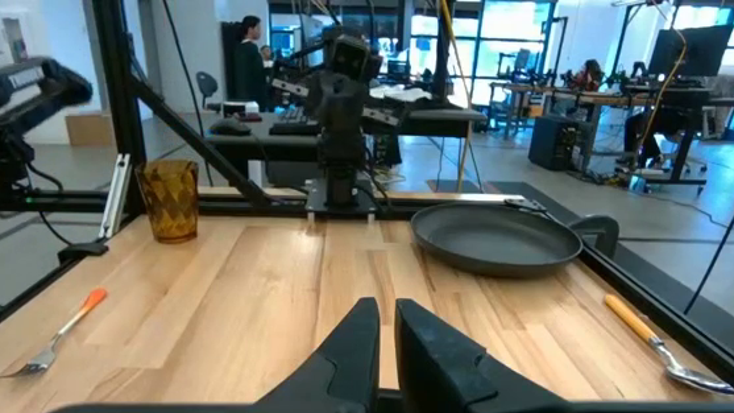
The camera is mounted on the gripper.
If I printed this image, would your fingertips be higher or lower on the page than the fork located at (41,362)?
Higher.
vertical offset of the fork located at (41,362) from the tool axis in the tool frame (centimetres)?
19.1 cm down.
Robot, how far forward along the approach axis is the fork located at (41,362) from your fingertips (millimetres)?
~235 mm.
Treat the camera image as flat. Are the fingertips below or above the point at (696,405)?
Above.
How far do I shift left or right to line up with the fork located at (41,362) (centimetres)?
30.0 cm to the left.
